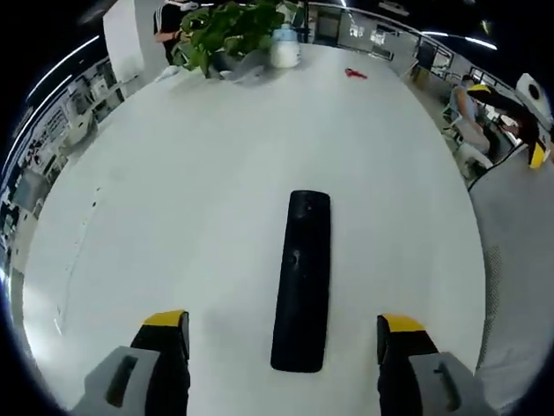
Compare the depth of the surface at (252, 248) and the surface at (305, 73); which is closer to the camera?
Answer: The surface at (252, 248) is closer to the camera.
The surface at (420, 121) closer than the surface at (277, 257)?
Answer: no
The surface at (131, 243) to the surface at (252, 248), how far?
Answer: Around 14.2 centimeters.
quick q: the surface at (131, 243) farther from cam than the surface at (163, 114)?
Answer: no
